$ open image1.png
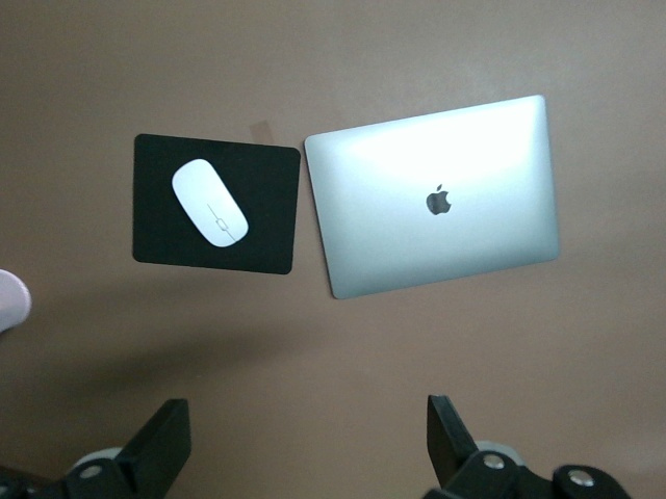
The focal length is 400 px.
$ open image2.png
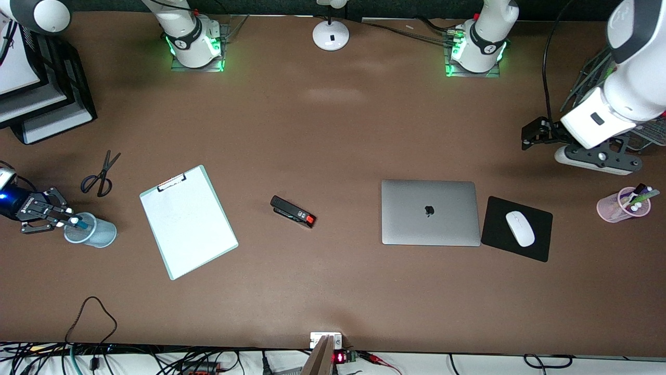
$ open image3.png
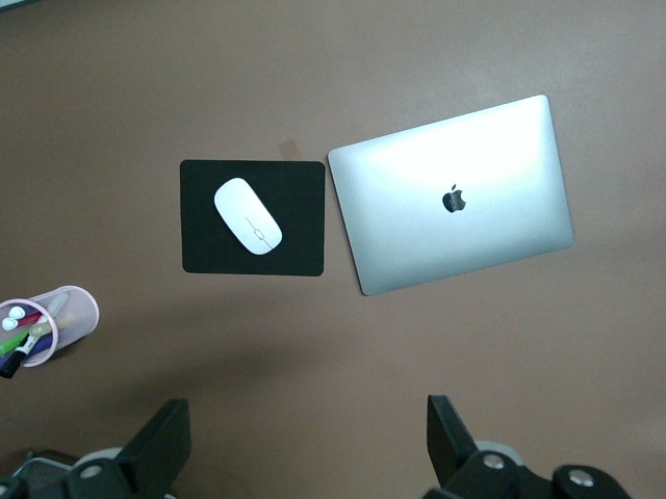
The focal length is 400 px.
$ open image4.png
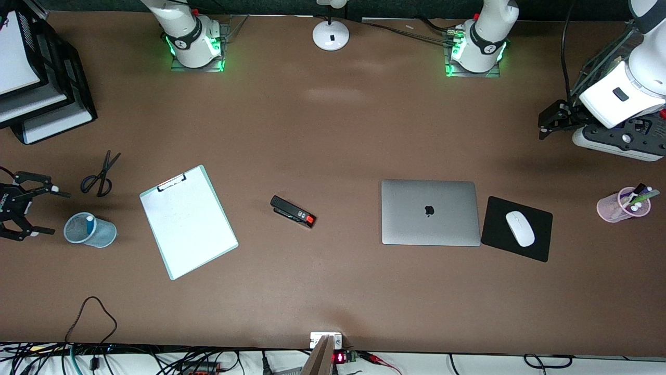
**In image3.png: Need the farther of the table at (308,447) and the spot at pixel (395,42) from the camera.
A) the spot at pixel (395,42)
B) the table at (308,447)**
B) the table at (308,447)

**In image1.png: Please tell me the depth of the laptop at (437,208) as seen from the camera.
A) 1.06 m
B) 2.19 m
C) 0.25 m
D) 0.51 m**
D) 0.51 m

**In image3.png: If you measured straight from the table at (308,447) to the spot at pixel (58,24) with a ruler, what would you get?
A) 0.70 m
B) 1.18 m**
A) 0.70 m

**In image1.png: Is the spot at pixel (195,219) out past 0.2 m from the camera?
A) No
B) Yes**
B) Yes

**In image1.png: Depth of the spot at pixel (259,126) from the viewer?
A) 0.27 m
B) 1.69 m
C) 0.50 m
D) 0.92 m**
C) 0.50 m

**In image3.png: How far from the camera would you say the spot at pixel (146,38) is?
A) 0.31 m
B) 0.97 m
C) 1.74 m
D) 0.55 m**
D) 0.55 m

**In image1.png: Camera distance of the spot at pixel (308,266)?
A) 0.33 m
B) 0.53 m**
B) 0.53 m

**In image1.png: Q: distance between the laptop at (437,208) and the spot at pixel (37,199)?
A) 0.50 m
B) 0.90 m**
A) 0.50 m

